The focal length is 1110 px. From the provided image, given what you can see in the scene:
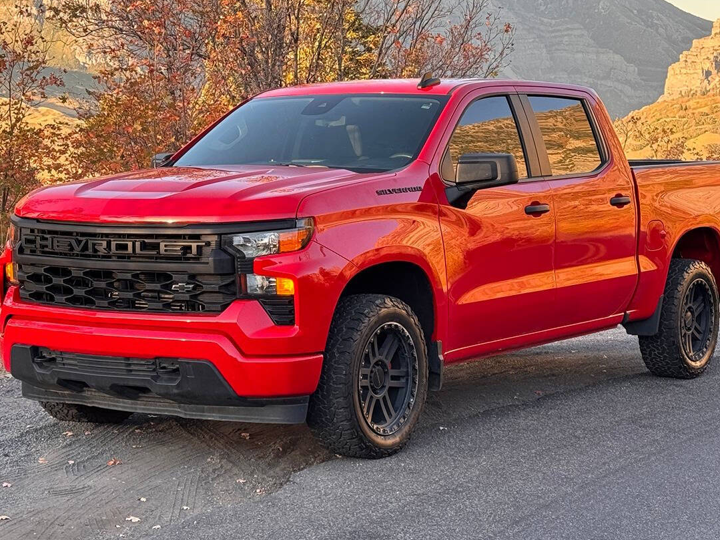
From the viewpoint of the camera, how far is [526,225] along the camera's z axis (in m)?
6.49

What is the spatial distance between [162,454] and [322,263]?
135cm

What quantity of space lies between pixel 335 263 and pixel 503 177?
1255mm

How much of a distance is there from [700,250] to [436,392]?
2652mm

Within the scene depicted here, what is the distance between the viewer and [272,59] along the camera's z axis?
14944 mm

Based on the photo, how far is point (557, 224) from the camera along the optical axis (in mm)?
6745

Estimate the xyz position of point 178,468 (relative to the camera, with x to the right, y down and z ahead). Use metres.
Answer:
(-0.88, 0.96, 5.41)

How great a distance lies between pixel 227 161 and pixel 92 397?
69.7 inches

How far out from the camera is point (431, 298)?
19.6 feet

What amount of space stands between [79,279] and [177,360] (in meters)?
0.66

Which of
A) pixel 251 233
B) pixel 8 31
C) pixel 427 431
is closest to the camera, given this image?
pixel 251 233

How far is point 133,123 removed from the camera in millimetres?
14791

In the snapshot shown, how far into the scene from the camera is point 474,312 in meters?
6.19

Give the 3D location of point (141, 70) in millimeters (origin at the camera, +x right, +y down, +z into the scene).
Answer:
(-3193, -2911, 16312)

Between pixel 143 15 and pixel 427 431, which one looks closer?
pixel 427 431

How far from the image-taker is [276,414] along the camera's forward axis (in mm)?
5234

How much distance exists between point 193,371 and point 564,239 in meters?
2.72

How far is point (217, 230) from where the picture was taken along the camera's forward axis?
5040 millimetres

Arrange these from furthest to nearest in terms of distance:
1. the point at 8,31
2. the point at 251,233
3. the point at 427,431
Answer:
the point at 8,31 → the point at 427,431 → the point at 251,233

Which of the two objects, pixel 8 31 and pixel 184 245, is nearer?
pixel 184 245

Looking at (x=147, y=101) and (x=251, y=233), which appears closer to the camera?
(x=251, y=233)

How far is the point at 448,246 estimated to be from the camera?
5.96m

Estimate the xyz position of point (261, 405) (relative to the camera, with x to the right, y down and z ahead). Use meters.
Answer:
(-0.46, 0.63, 5.23)
